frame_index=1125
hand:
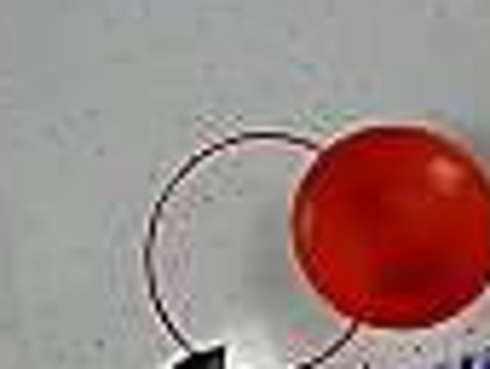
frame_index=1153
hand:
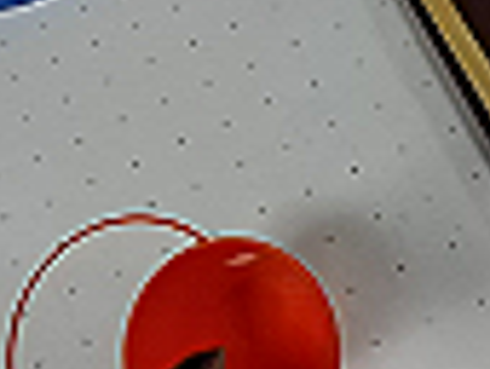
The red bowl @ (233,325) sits 24.5 cm from the camera.
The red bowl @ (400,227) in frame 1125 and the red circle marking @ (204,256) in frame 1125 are 10.4 cm apart.
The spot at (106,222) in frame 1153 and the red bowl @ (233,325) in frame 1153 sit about 8.9 cm from each other.
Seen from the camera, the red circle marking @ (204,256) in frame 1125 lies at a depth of 28.3 cm.
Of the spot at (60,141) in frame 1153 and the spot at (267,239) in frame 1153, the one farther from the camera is the spot at (60,141) in frame 1153.
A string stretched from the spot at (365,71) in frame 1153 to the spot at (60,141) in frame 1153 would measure 17.1 cm.
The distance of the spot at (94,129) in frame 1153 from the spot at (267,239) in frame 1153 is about 11.6 cm.
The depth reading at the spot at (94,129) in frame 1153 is 29.6 cm.
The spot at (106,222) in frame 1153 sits 28.4 cm from the camera.
